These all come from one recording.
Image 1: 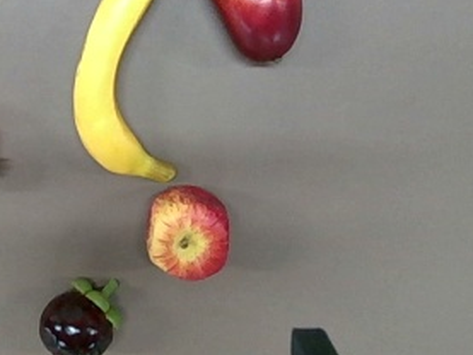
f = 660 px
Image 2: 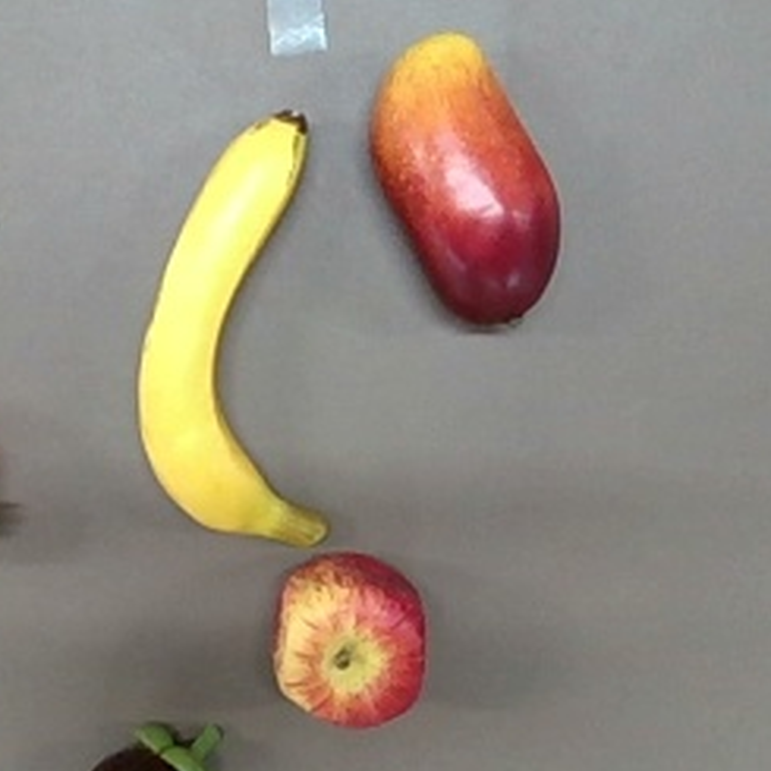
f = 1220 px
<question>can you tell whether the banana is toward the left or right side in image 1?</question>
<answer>left</answer>
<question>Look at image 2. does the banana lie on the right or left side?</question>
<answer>left</answer>
